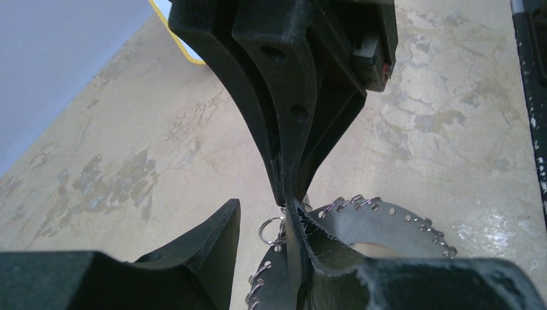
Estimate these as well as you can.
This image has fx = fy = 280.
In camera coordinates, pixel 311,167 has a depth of 16.3 cm.
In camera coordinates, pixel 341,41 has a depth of 9.9 cm.
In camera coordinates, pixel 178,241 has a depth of 8.7 cm.
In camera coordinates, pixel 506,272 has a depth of 3.2 cm.
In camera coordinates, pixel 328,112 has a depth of 14.2 cm.
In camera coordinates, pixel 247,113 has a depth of 12.7 cm.
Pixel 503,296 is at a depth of 3.0 cm.
